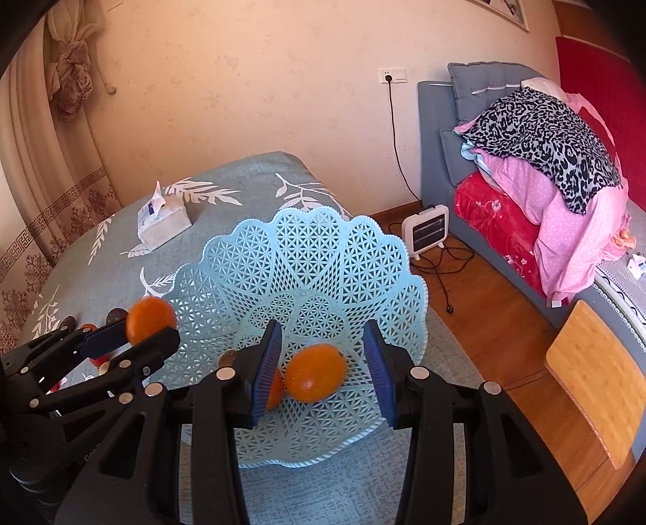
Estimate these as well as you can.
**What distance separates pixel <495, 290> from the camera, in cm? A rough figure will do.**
roughly 101 cm

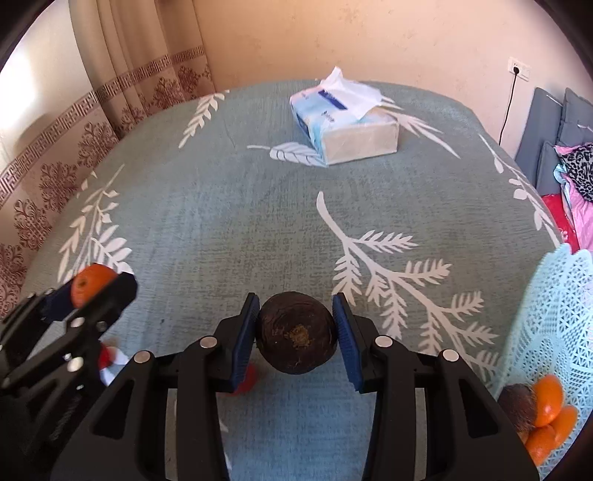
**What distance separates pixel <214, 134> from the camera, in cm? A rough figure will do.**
roughly 30 cm

